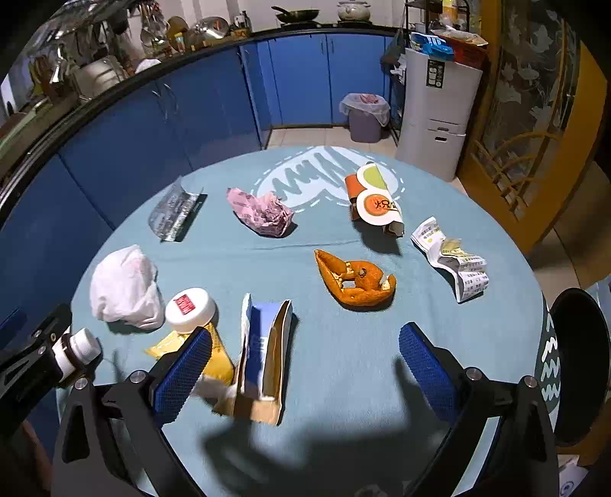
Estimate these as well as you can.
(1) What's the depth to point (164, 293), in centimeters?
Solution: ~18.4 centimeters.
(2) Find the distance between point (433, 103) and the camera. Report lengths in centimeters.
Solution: ~75.4 centimeters.
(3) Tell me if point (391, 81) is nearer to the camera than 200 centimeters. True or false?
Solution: True.
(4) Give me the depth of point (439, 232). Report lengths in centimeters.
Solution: ~17.9 centimeters.
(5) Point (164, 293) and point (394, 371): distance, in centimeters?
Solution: ~19.8 centimeters.
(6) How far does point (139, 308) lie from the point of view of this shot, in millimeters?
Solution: ~151 millimeters.
